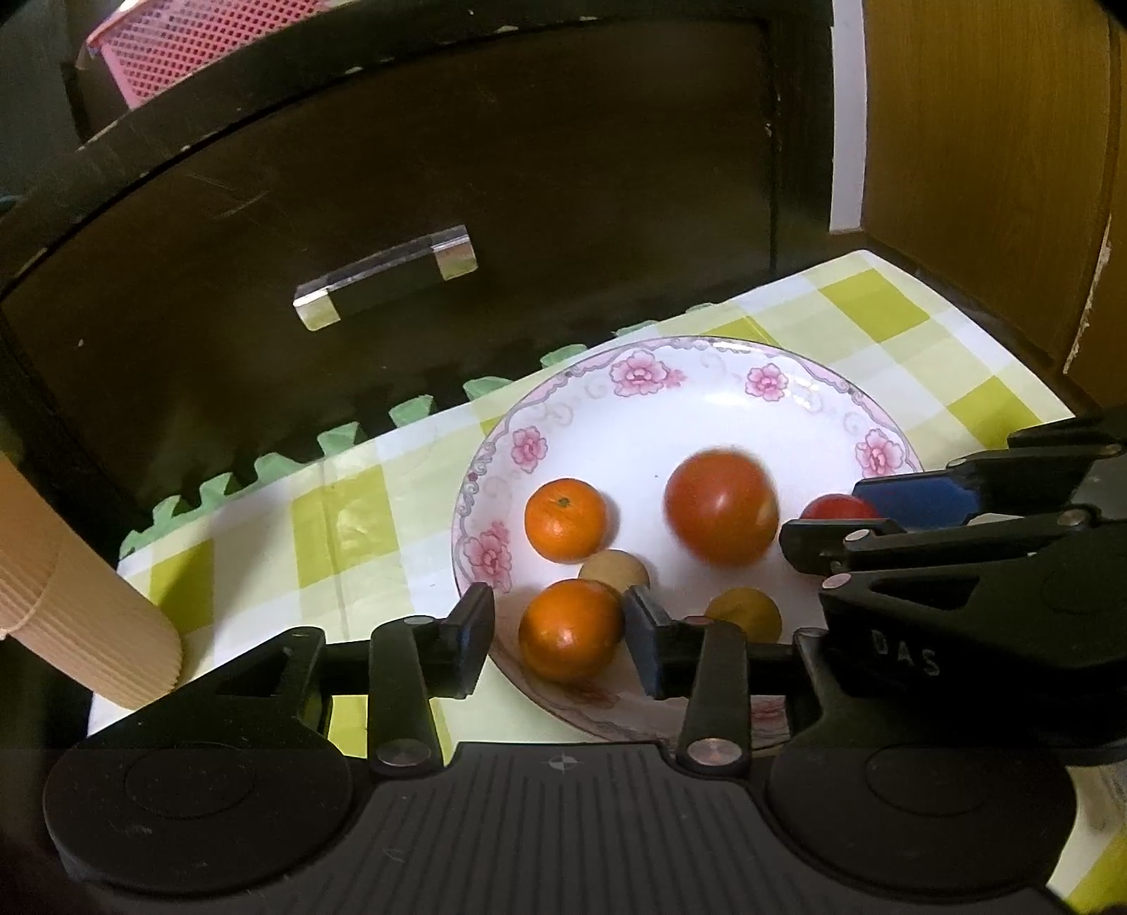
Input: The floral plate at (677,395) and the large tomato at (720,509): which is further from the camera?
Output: The floral plate.
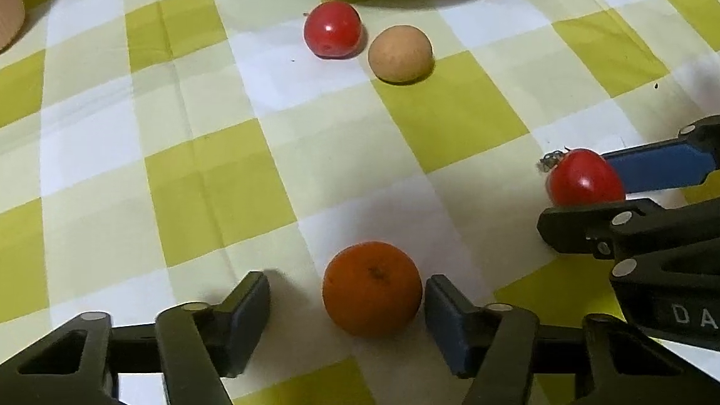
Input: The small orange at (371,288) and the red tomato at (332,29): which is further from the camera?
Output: The red tomato.
